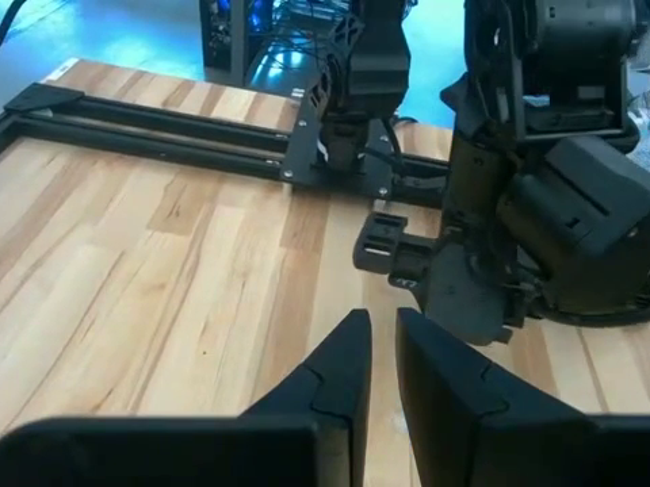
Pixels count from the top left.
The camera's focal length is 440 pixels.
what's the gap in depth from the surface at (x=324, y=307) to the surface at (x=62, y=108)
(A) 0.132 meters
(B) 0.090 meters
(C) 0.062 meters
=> (A) 0.132 meters
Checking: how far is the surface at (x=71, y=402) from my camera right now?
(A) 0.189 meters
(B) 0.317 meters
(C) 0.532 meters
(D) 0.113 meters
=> (B) 0.317 meters
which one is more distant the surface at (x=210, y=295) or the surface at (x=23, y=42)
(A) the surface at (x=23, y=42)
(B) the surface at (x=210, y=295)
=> (A) the surface at (x=23, y=42)
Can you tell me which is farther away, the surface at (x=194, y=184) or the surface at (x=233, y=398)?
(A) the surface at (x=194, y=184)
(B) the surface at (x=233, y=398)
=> (A) the surface at (x=194, y=184)
